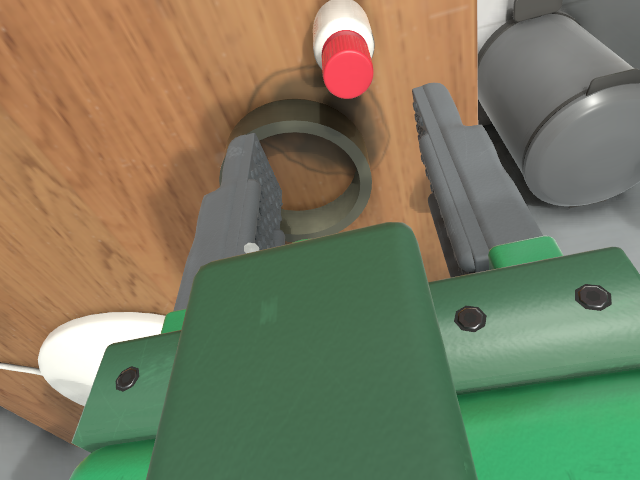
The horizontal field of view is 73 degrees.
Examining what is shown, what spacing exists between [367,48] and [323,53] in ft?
0.06

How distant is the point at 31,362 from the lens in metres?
0.44

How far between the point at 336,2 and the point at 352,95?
54 millimetres

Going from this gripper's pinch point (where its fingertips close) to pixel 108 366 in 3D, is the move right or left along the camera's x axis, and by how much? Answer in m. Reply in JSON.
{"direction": "left", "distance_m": 0.048}

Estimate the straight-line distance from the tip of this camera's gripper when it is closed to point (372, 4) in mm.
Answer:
100

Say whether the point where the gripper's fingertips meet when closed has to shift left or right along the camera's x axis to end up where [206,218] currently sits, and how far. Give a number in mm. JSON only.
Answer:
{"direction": "left", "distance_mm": 39}

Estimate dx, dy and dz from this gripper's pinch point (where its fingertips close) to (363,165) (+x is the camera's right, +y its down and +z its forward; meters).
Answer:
(0.018, -0.009, 0.095)

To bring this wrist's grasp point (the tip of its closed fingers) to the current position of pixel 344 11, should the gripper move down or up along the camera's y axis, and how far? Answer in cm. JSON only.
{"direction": "up", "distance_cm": 6.7}

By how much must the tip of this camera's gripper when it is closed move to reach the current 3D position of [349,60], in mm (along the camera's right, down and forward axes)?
(4, -37, 18)

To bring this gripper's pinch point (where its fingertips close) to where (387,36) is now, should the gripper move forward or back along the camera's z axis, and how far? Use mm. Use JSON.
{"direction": "forward", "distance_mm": 67}

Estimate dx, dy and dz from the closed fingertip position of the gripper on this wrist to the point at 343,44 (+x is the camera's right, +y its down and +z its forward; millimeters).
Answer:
(2, -45, 20)

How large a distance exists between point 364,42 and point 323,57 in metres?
0.02

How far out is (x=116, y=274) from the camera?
347mm

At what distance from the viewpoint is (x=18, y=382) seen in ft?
1.53

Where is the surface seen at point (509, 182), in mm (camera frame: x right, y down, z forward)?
(43, -13, 98)

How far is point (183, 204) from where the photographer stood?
297 millimetres

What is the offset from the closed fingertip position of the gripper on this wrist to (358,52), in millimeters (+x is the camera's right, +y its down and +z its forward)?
(8, -40, 16)

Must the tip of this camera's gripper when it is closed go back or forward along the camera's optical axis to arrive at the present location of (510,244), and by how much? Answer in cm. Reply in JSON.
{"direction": "back", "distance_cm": 7.0}

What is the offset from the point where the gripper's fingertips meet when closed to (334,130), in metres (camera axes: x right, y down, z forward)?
(0.000, -0.025, 0.078)

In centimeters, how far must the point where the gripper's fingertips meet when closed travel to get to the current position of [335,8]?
8.3
